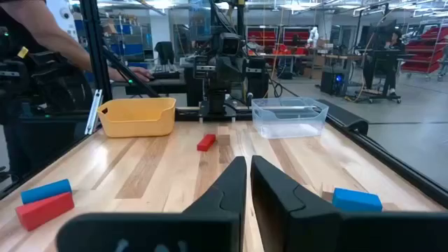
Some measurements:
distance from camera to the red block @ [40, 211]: 321 millimetres
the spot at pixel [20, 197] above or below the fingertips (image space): below
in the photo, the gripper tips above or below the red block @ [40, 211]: above
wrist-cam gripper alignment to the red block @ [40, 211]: 275 millimetres to the left, 168 millimetres down
